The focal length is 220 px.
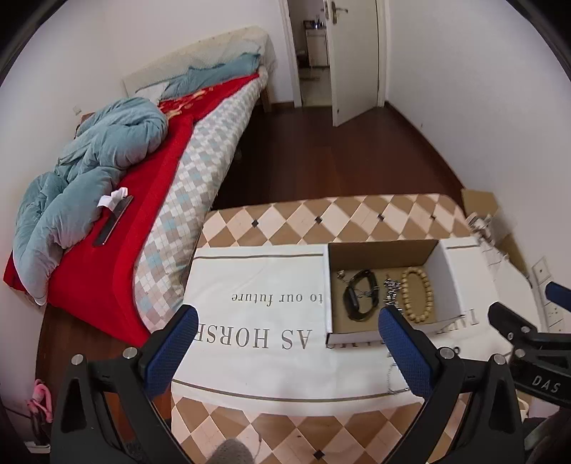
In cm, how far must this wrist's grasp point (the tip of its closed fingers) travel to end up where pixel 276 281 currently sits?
21.6

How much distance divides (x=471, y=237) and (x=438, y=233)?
0.292 ft

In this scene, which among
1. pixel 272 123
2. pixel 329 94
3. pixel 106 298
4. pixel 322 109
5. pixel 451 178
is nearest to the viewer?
pixel 106 298

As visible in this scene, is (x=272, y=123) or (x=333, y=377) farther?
(x=272, y=123)

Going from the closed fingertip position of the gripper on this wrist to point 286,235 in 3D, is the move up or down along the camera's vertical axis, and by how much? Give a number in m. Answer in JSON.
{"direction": "up", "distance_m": 0.048}

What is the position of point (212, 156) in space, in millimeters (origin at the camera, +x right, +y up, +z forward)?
(-230, 268, 619)

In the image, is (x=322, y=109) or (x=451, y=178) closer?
(x=451, y=178)

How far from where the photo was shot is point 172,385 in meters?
0.251

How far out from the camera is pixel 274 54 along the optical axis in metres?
1.451

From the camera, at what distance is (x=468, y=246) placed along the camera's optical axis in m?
0.324

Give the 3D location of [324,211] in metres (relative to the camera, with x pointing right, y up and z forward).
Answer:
(0.073, 0.060, 0.418)

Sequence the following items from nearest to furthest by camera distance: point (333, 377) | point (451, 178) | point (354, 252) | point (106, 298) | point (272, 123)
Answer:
point (333, 377)
point (354, 252)
point (106, 298)
point (451, 178)
point (272, 123)

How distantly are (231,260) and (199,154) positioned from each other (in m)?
0.419

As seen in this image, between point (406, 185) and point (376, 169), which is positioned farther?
point (376, 169)

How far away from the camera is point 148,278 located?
1.164ft

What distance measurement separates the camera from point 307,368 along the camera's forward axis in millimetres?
258

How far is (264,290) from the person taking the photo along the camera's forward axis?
33.7 cm

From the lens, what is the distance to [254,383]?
25.2 centimetres

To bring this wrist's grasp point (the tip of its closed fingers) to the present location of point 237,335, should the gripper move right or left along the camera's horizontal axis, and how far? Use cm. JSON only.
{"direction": "left", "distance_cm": 7.3}

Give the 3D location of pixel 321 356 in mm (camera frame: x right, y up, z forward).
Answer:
(47, -155, 266)

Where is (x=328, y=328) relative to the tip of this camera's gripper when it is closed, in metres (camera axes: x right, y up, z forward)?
(0.046, -0.059, 0.091)

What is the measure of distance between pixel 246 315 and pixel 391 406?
0.252 meters

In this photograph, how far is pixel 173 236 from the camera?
0.427 meters

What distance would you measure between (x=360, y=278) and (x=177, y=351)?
295mm

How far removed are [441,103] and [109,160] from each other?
1729mm

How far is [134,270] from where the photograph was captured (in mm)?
346

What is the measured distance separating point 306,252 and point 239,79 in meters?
1.504
